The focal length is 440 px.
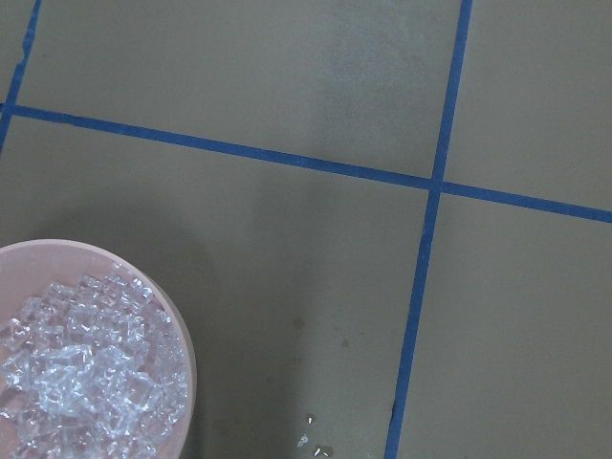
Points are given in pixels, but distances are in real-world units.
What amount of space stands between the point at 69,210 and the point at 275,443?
0.275 metres

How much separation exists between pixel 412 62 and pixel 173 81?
0.223 m

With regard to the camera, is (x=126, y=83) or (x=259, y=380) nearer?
(x=259, y=380)

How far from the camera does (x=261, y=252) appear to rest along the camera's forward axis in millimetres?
391

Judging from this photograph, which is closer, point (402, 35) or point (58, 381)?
point (58, 381)

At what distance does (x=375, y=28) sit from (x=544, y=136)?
0.183 m

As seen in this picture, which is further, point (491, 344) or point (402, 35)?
point (402, 35)

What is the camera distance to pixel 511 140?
1.303 ft

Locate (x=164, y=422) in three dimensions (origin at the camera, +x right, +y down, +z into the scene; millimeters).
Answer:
(-109, 148, 338)

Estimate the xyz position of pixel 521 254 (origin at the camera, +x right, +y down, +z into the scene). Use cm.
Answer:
(18.6, 2.3, 38.4)

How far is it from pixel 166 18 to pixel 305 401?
1.229 ft

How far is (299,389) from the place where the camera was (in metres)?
0.375

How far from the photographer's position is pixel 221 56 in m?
0.416

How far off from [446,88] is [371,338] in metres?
0.236

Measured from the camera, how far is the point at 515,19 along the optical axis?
1.352ft

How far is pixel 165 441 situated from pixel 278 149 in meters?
0.256

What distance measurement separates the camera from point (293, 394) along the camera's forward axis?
375mm

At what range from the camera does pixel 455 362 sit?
0.374 meters

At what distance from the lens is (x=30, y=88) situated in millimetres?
418

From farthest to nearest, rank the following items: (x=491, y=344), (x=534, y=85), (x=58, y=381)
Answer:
(x=534, y=85), (x=491, y=344), (x=58, y=381)

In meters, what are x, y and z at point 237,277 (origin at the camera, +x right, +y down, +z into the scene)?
(-0.061, 0.044, 0.389)

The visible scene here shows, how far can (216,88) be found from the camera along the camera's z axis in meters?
0.412

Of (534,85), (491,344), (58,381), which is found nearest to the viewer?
(58,381)
